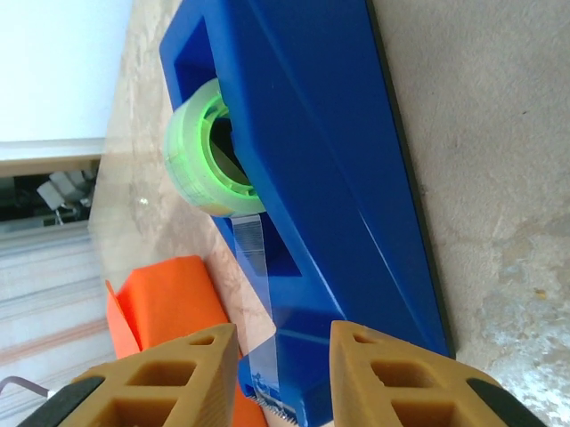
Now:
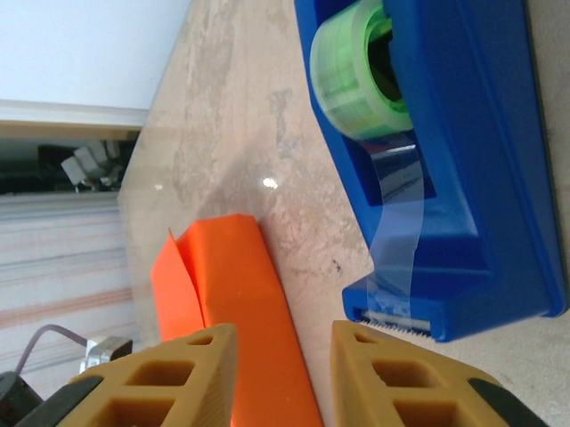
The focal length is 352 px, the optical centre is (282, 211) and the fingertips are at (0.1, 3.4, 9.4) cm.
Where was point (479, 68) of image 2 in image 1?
[328, 145]
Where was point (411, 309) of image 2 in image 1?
[281, 394]
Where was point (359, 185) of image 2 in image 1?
[243, 255]
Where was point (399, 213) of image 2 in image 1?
[281, 286]
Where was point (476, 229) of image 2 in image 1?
[340, 309]
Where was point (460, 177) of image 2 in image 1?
[315, 260]
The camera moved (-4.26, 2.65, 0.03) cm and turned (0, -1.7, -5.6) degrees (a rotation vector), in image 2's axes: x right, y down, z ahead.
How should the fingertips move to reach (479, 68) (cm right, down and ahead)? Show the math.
Match in image 1: (328, 145)
Lens distortion: small
With the camera's turn undone = (328, 145) rotated by (0, 1.7, 5.6) degrees = (345, 150)
Parallax in x = 345 − 479 = -134 px
Pixels from centre = 345 − 282 = 63 px
Depth = (focal length × move right − pixels from centre × move ahead) ÷ parallax = (352 × (-4.26) − 63 × 0.03) ÷ (-134) = (-1499.52 − 1.89) ÷ (-134) = -1501.41 ÷ (-134) = 11.2 cm
Right of the camera = (x − centre x) × depth ÷ focal length = (479 − 282) × 11.2 ÷ 352 = 6.3 cm
Down from the camera = (y − centre y) × depth ÷ focal length = (68 − 211) × 11.2 ÷ 352 = -4.5 cm
From the fingertips = (right, down, depth) − fingertips = (6.3, -4.5, 11.2) − (0.1, 3.4, 9.4) = (6.2, -7.9, 1.8) cm
Between the fingers? no
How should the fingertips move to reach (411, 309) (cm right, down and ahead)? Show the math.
Match in image 1: (281, 394)
Lens distortion: small
With the camera's turn undone = (281, 394) rotated by (0, 1.7, 5.6) degrees = (274, 393)
Parallax in x = 274 − 411 = -137 px
Pixels from centre = 274 − 282 = -8 px
Depth = (focal length × move right − pixels from centre × move ahead) ÷ parallax = (352 × (-4.26) − (-8) × 0.03) ÷ (-137) = (-1499.52 − (-0.24)) ÷ (-137) = -1499.28 ÷ (-137) = 10.9 cm
Right of the camera = (x − centre x) × depth ÷ focal length = (411 − 282) × 10.9 ÷ 352 = 4.0 cm
Down from the camera = (y − centre y) × depth ÷ focal length = (309 − 211) × 10.9 ÷ 352 = 3.0 cm
From the fingertips = (right, down, depth) − fingertips = (4.0, 3.0, 10.9) − (0.1, 3.4, 9.4) = (3.9, -0.4, 1.5) cm
Between the fingers? no
